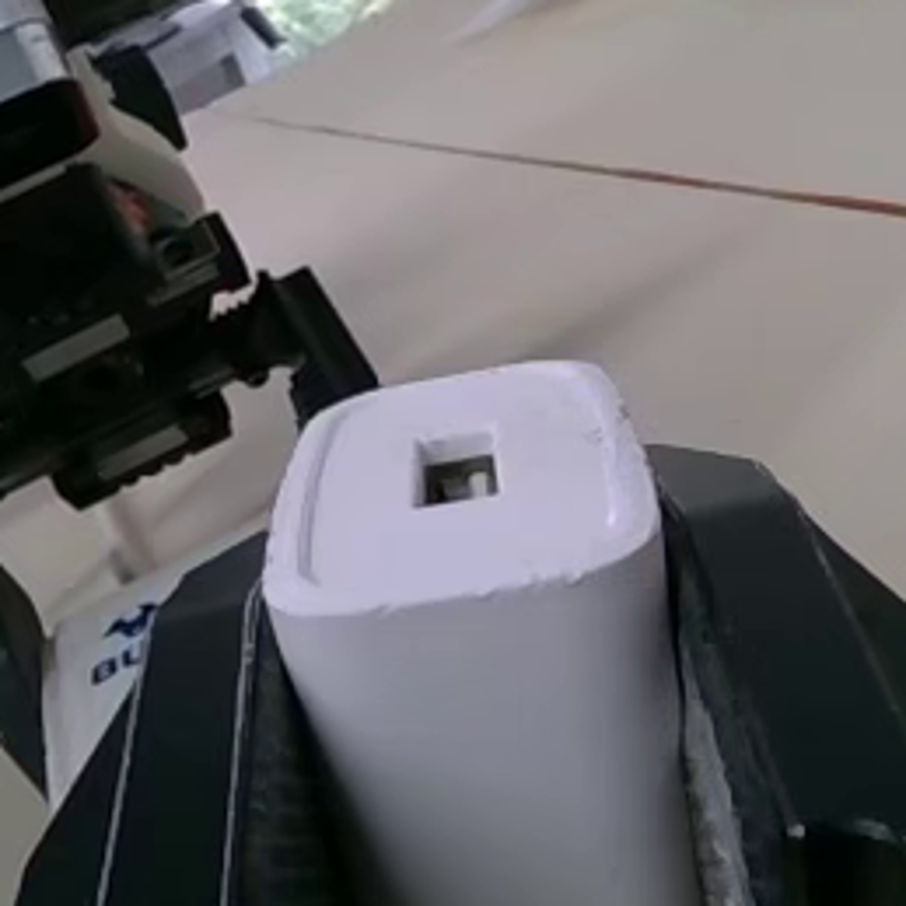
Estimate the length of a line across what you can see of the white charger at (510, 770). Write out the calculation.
Actual size ≈ 1.9 cm
Edges: (345, 797), (681, 744)
Apparent size = sqrt((681 - 345)^2 + (797 - 744)^2) = 340 px
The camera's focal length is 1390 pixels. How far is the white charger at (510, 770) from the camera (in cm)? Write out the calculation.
Distance from the camera = focal length * actual size / apparent size = 1390 * 1.9 / 340 = 7.8 cm
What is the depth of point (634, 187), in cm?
36.9
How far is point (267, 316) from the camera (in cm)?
24.9
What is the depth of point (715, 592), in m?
0.072
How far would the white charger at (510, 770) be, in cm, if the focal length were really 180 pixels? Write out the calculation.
Distance from the camera = focal length * actual size / apparent size = 180 * 1.9 / 340 = 1.0 cm
